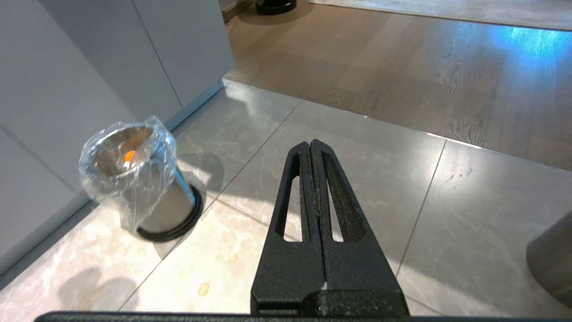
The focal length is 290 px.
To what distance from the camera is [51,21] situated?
28.08 inches

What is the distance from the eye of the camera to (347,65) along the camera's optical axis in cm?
139.4

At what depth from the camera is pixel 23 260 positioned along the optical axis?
88.0 cm

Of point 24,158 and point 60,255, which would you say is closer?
point 24,158

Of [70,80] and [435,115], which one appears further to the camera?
[435,115]

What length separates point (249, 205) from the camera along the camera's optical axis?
92.9cm

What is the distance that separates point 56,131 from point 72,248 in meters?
0.378

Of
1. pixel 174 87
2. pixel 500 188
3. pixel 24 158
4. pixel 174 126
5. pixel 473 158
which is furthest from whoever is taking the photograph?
pixel 174 126

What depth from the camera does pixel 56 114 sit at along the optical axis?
2.593ft

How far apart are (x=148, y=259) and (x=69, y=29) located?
66.9cm

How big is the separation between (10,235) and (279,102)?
0.997 meters

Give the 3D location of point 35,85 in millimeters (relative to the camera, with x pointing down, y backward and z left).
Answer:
(-199, -730, 654)

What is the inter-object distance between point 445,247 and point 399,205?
165mm

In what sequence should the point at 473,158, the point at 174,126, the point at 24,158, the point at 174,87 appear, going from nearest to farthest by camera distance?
the point at 24,158
the point at 473,158
the point at 174,87
the point at 174,126

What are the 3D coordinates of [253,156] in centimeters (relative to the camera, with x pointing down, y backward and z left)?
(-2.2, -106.5, 13.0)

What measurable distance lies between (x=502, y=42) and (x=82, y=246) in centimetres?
195.0

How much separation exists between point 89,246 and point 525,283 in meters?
1.227

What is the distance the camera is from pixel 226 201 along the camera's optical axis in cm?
94.7

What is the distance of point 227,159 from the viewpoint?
1.070 metres

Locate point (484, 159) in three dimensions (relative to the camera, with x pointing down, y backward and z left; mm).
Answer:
(-8, -935, -648)

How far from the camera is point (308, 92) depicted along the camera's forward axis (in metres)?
1.286

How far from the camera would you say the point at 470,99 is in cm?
113.8

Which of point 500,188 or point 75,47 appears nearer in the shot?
point 75,47
